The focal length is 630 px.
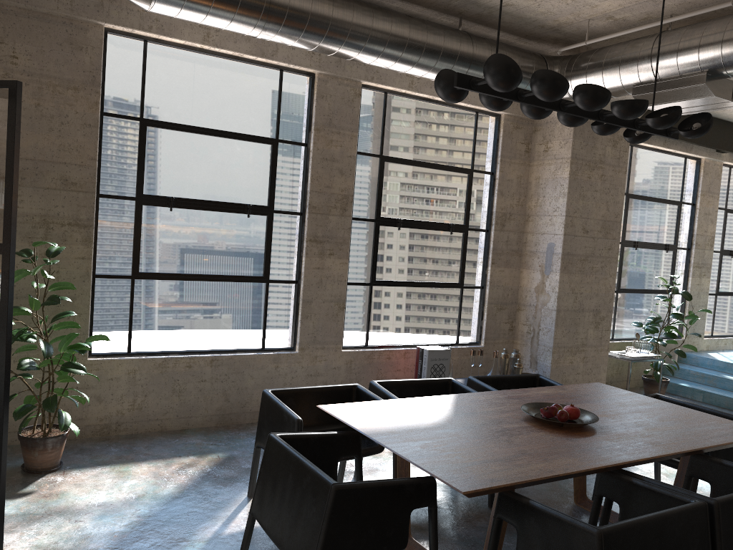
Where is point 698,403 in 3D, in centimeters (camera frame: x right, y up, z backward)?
(407, -157, -777)

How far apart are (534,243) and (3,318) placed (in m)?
5.43

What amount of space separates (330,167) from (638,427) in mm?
3425

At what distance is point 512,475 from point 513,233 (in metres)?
4.63

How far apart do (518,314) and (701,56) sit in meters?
3.23

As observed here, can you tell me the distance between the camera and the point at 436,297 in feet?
21.9

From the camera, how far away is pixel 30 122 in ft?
14.9

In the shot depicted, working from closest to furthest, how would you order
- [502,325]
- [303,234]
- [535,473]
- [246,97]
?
[535,473] < [246,97] < [303,234] < [502,325]

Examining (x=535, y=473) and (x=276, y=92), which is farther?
(x=276, y=92)

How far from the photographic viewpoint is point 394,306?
21.0 ft

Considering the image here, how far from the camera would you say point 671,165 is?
8.51 m

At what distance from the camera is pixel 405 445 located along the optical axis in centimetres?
303

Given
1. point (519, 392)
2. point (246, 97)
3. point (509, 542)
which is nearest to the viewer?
point (509, 542)

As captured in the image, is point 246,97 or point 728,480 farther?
point 246,97

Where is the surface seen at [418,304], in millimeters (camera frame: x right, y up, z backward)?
(537, -307, -6569)

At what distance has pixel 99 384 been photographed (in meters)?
4.96

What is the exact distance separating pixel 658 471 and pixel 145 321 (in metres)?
4.17

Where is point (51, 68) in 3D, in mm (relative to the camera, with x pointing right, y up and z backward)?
(-2281, 1494, -4592)

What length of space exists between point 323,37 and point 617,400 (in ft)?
11.3

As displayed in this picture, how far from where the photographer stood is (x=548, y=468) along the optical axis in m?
2.86

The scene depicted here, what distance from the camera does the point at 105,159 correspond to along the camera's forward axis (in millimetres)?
4902

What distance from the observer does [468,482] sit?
2.62 metres

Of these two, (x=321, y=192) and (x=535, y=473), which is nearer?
(x=535, y=473)
